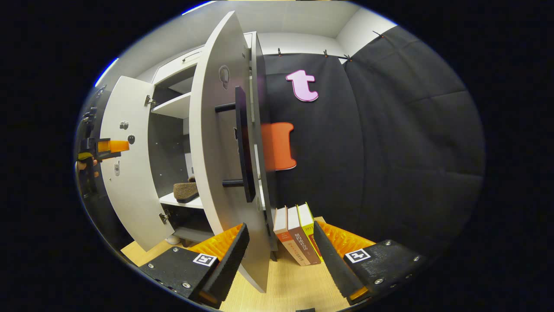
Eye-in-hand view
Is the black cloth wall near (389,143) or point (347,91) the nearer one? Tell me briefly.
The black cloth wall near (389,143), by the look of it.

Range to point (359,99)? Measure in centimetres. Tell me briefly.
Around 75.5 centimeters.

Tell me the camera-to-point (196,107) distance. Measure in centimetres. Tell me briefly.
I'd say 11.0 centimeters.

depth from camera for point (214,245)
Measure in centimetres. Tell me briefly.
It's 8.9 centimeters away.

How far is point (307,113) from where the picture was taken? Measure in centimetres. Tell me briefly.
It's roughly 79.5 centimeters from the lens.

